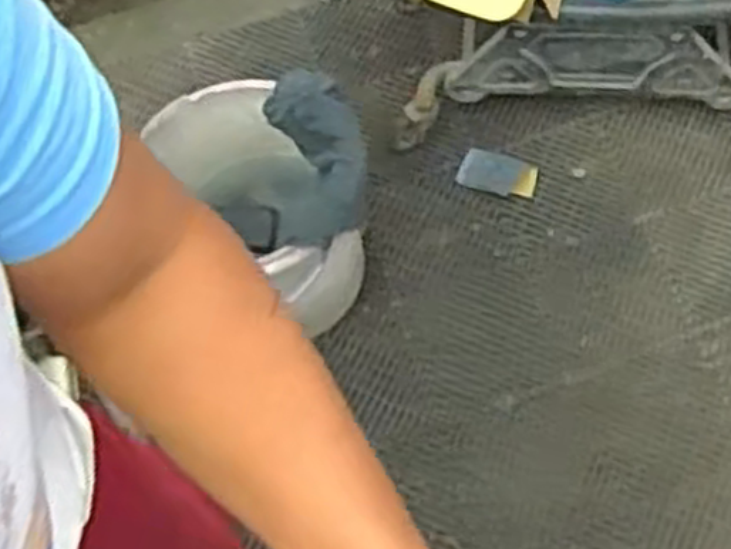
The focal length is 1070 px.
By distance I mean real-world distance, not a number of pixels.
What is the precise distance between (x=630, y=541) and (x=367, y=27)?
0.948 m

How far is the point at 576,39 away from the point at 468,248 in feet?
1.206

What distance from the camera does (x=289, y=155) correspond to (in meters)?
1.557

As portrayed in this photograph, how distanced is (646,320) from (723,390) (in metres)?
0.149

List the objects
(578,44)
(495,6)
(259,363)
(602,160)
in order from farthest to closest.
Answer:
(602,160) > (578,44) > (495,6) > (259,363)

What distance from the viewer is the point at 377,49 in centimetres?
180.9

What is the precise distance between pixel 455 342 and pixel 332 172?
14.00 inches

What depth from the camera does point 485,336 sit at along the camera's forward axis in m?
1.600

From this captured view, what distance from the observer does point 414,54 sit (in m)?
1.787

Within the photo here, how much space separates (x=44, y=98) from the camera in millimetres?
375

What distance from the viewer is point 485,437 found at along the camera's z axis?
1533 mm

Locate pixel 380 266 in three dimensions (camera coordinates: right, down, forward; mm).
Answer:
(24, -13, 1667)

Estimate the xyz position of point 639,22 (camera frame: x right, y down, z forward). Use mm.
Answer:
(383, -354, 1443)

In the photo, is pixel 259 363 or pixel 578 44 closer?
pixel 259 363

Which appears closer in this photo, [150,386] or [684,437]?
[150,386]

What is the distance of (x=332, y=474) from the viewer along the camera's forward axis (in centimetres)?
49.3

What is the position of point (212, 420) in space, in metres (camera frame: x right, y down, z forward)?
(-0.066, 0.063, 0.488)

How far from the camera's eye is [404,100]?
170.4cm

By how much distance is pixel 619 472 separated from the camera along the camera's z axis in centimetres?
148.3

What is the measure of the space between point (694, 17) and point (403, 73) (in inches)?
19.91

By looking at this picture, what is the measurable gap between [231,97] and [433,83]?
0.343 m

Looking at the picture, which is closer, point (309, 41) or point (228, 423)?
point (228, 423)

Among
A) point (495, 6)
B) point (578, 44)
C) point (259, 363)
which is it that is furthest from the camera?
point (578, 44)
